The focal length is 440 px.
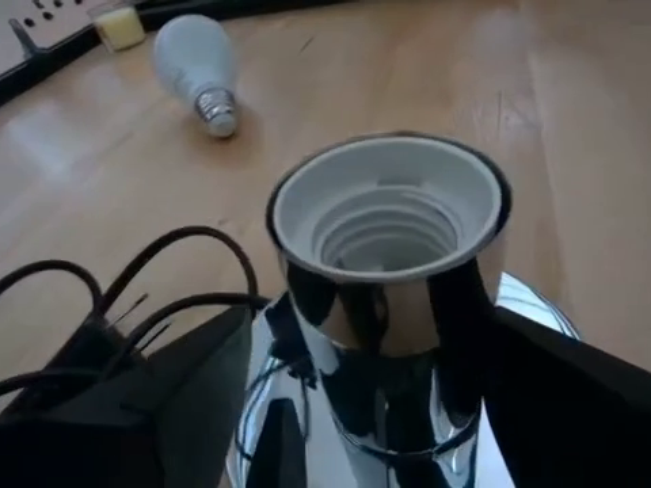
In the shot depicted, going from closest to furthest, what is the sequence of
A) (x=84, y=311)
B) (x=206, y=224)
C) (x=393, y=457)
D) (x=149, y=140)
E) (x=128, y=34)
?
(x=393, y=457), (x=84, y=311), (x=206, y=224), (x=149, y=140), (x=128, y=34)

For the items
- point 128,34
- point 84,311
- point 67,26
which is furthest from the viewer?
point 67,26

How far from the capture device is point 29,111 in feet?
1.349

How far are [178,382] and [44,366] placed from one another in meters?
0.140

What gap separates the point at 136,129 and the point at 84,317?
0.186 metres

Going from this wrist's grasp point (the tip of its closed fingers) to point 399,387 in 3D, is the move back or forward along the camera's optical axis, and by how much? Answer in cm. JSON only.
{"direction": "back", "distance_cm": 2.1}

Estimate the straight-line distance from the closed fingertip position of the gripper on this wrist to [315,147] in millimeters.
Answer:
166

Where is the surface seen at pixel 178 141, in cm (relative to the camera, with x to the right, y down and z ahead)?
(-10.0, -6.9, 29.8)

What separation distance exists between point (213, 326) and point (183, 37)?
26.4cm

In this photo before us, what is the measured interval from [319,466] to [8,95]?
20.01 inches

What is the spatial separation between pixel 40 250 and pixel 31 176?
0.327 ft

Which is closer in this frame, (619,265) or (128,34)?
(619,265)

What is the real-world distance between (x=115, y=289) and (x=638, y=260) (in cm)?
20.9

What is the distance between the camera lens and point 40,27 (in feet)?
2.273

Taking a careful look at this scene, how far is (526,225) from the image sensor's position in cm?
17.8

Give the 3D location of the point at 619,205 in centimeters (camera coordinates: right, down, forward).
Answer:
(11.9, -1.6, 17.7)

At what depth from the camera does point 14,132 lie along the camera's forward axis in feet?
1.243

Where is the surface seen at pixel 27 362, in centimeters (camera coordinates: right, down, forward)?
(-12.1, 4.8, 17.6)

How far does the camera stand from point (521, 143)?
0.220 m

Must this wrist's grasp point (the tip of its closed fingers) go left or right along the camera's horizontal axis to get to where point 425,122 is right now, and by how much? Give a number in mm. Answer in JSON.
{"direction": "right", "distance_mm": 47}

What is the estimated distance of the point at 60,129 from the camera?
359 mm

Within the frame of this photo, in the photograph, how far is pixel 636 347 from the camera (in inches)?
5.19

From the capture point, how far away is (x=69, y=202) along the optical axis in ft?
0.871

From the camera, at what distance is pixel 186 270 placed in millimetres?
199

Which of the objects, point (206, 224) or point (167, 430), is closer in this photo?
point (167, 430)

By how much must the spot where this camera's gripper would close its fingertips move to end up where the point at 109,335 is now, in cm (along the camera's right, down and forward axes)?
(-9.7, 1.7, 6.5)

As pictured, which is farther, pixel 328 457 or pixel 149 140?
pixel 149 140
